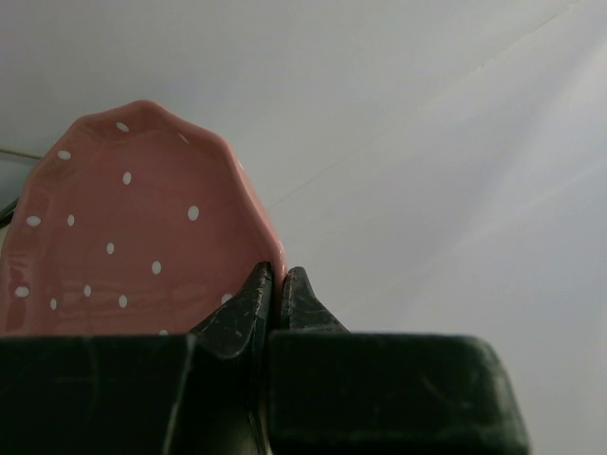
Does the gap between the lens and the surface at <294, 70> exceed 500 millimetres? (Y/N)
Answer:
N.
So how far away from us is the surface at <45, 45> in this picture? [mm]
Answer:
The depth is 188 millimetres.
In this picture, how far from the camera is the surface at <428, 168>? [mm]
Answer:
Maybe 670 millimetres.
